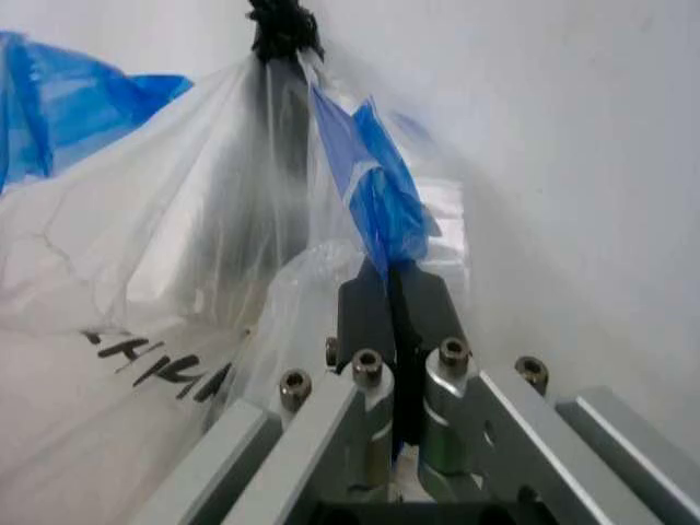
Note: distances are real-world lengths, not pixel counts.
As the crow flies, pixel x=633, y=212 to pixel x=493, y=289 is 13.2 centimeters.
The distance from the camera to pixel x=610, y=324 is 34.3 centimeters.
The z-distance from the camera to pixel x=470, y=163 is 35.3 centimeters.
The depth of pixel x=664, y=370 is 33.9 centimeters.
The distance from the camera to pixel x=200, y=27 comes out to 40.2 centimeters.
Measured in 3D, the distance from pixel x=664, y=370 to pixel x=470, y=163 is 23.7 centimeters.
